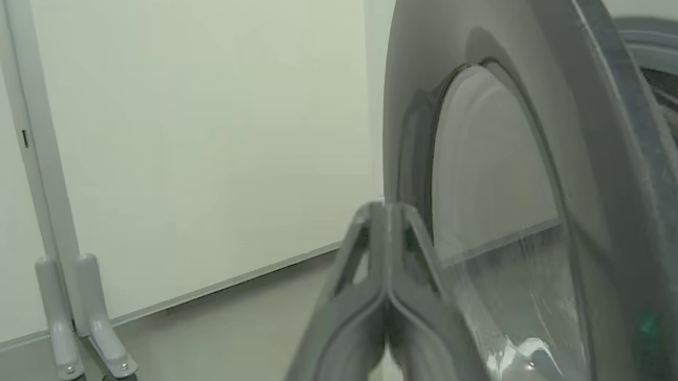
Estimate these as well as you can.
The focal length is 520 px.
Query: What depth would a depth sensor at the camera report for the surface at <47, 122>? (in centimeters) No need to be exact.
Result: 103 cm
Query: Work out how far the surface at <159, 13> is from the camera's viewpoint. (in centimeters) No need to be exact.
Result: 109 cm
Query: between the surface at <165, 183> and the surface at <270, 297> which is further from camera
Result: the surface at <270, 297>
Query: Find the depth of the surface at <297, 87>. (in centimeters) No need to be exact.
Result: 126 cm
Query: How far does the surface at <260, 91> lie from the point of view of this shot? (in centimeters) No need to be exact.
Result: 122 cm
